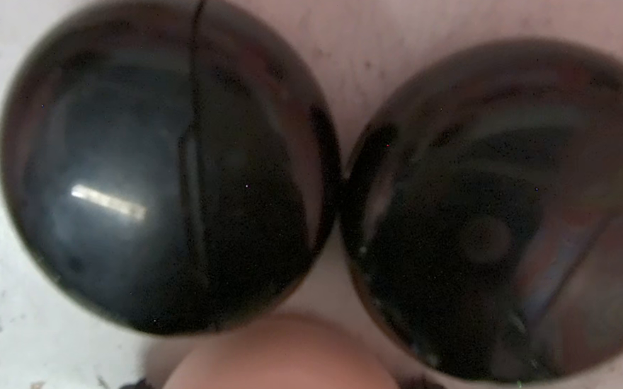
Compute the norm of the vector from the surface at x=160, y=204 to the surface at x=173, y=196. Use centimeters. About 0.2 cm, straight-line.
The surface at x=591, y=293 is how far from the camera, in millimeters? The camera is 67 mm from the surface at x=591, y=293.
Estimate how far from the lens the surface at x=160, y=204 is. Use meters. About 0.062 m from the camera.
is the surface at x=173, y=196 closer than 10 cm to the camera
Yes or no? yes
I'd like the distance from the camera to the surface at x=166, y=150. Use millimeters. Somewhere near 60 mm.
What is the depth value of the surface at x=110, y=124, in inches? Its depth is about 2.3 in.
